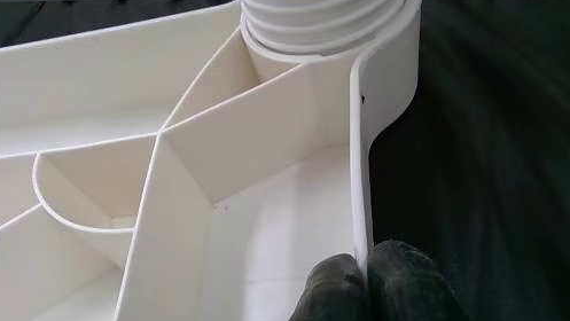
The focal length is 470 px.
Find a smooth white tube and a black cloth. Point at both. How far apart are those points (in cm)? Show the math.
Smooth white tube: pixel (307, 6), depth ≈ 13.3 cm
Black cloth: pixel (532, 169), depth ≈ 14.8 cm
Gap across the image ≈ 8.4 cm
Depth gap = 14.8 - 13.3 = 1.5 cm
Straight-line distance = √(gap across the image² + depth gap²) = √(8.4² + 1.5²) = 8.5 cm
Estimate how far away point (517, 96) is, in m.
0.167
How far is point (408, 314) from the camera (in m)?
0.064
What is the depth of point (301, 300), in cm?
7.6
